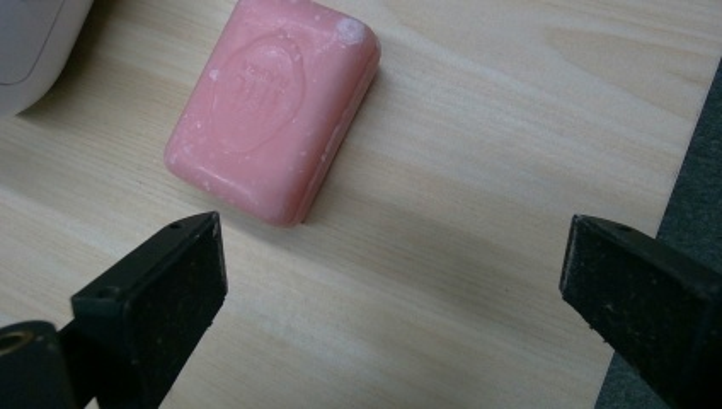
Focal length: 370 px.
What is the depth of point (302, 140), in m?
0.125
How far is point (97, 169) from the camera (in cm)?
17.0
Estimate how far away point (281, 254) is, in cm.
15.3
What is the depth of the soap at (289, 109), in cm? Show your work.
Actual size ≈ 5.6 cm
Opposite edges: (204, 67), (343, 136)
Apparent size = √((343 − 204)² + (136 − 67)²) = 155 px
Depth = focal length × actual size ÷ apparent size = 370 × 5.6 ÷ 155 = 13.4 cm
